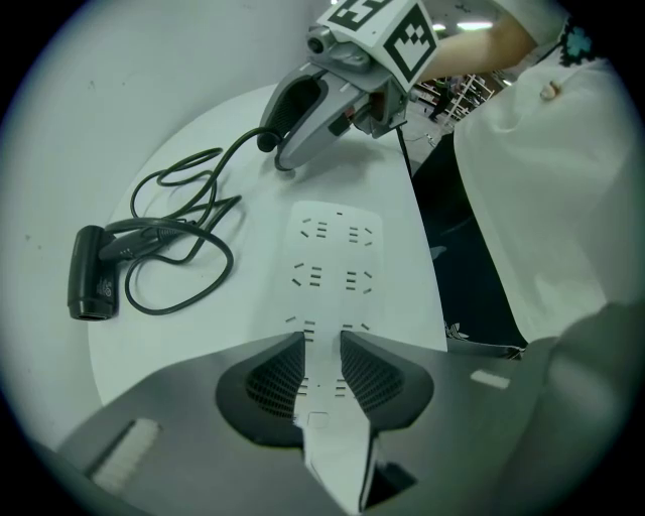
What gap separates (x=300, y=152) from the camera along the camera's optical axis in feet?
0.40

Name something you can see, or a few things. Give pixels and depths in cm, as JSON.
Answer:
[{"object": "plug", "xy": [267, 131], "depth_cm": 12.2}, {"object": "white power strip", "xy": [335, 262], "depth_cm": 13.1}]

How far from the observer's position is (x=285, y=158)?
0.13 meters

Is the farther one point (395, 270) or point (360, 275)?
point (395, 270)

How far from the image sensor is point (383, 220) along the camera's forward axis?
6.83 inches

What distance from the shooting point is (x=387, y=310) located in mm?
141

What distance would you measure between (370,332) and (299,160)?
16.7 cm

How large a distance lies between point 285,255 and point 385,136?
0.30m

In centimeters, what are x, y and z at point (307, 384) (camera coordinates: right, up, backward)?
(-1.1, -10.1, -9.9)

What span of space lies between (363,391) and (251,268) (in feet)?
0.46

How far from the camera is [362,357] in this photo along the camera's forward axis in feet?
0.28

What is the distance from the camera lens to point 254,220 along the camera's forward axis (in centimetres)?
15.8

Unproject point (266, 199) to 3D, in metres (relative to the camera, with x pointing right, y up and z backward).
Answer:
(-0.066, 0.069, -0.167)

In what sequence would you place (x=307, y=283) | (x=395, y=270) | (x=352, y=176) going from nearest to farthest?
1. (x=307, y=283)
2. (x=395, y=270)
3. (x=352, y=176)

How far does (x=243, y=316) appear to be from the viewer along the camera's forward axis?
0.13 m

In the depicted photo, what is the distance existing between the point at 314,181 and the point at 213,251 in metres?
0.14

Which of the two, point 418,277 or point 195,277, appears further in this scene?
point 418,277

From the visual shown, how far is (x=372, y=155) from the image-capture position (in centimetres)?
21.0
